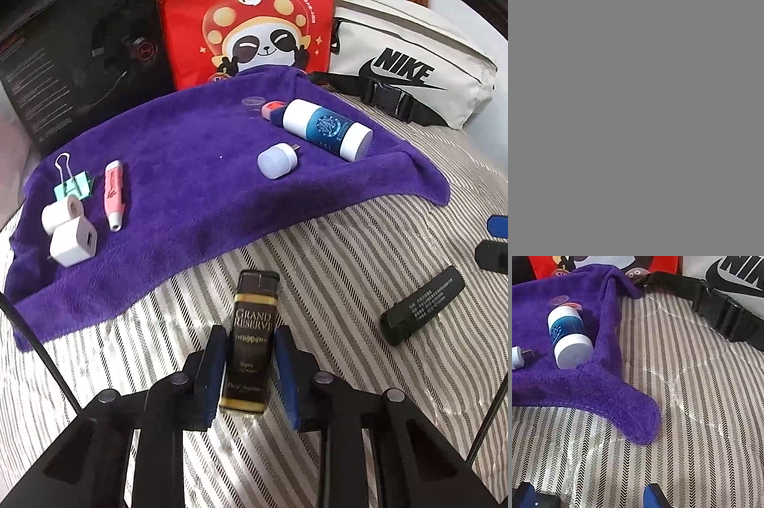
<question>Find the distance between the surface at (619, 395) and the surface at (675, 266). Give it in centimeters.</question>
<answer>25.9 cm</answer>
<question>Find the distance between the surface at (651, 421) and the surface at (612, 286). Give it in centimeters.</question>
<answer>18.5 cm</answer>
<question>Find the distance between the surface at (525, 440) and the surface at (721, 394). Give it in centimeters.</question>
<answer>17.5 cm</answer>
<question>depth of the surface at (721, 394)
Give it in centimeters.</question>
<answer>19.6 cm</answer>
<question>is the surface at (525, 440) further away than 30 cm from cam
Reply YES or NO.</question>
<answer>NO</answer>
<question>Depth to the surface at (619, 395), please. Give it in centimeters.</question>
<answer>15.6 cm</answer>
